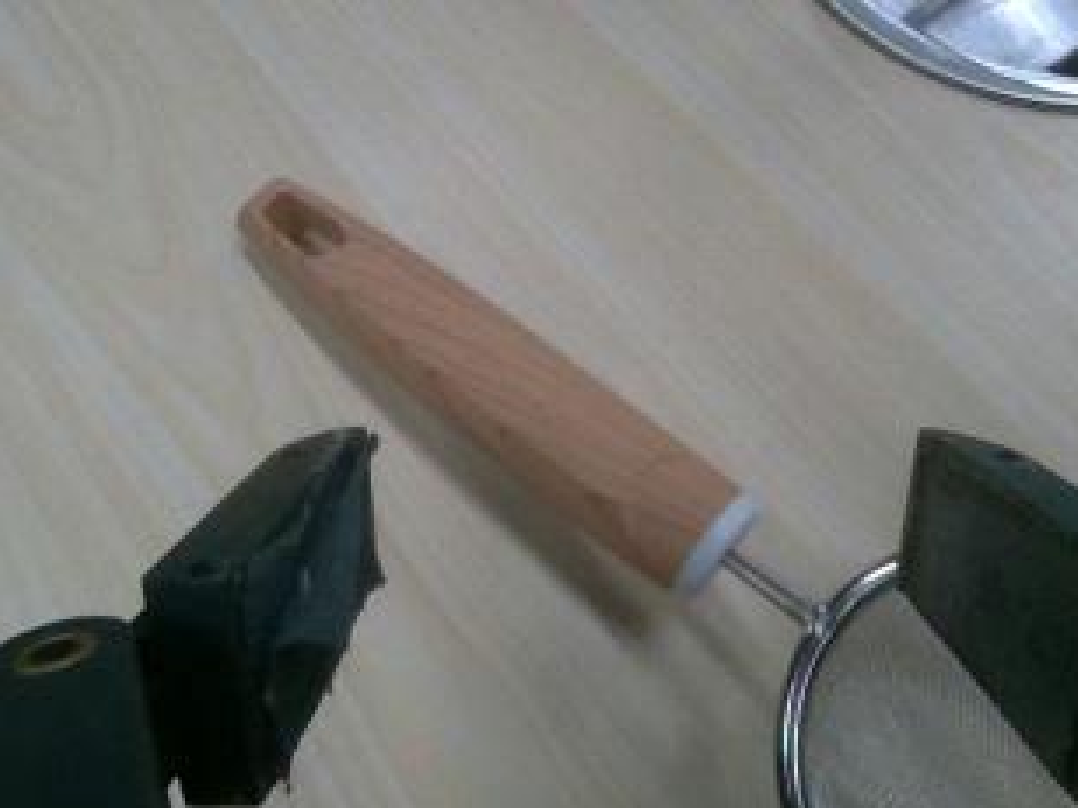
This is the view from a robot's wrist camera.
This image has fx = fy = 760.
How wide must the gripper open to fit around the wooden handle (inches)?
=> ~0.8 inches.
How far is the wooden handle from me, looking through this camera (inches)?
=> ~4.9 inches.
